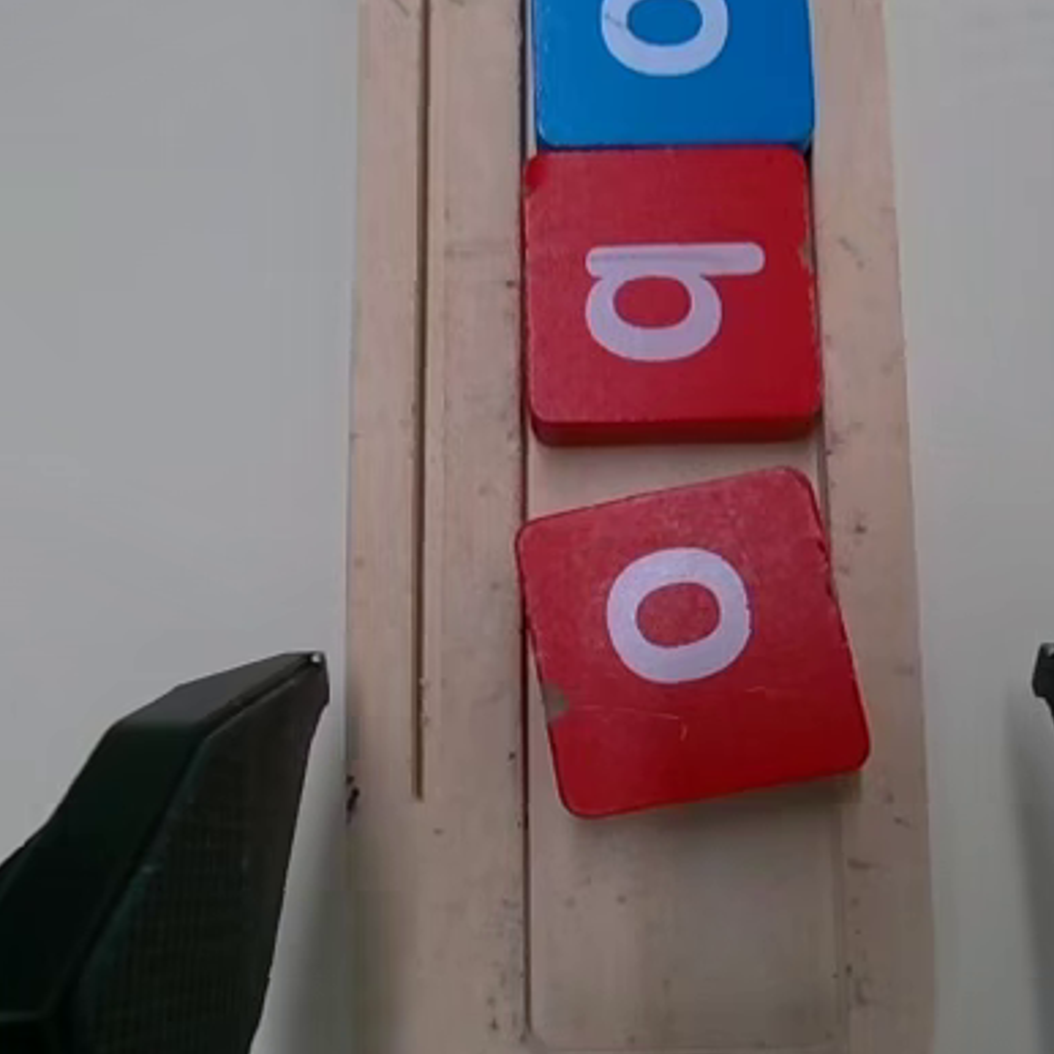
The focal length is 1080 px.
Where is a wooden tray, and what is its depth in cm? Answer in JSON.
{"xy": [709, 960], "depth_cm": 10.6}
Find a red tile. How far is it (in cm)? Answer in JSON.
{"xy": [709, 687], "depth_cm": 10.1}
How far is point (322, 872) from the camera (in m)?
0.121
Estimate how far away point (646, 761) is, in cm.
9.9
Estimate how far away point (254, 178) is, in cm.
14.1
